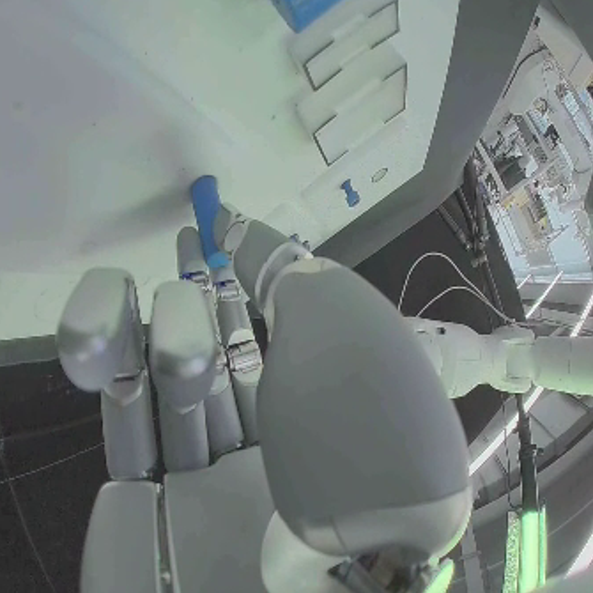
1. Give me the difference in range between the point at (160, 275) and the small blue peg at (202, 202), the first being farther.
74 mm
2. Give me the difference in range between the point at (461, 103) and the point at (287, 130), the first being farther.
57 mm
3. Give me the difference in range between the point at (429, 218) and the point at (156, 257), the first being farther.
506 mm
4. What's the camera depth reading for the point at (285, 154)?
159 mm
